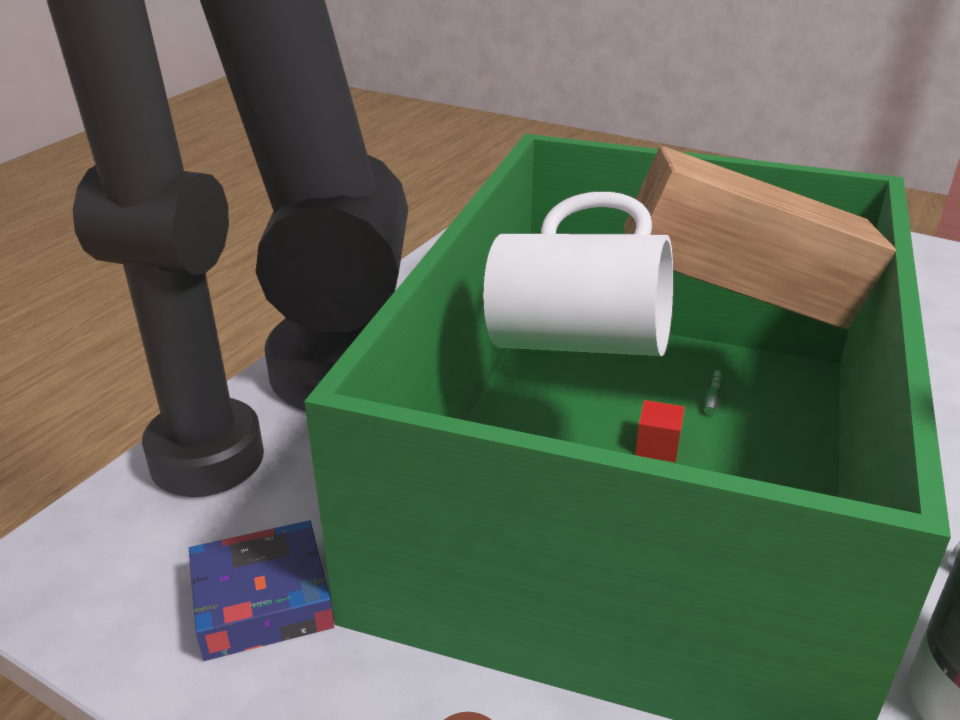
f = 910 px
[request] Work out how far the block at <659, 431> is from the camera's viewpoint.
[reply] Approximately 0.660 meters.
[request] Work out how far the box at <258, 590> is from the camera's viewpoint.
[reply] Approximately 0.539 meters.
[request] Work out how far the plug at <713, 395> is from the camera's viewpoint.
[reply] Approximately 0.719 meters.
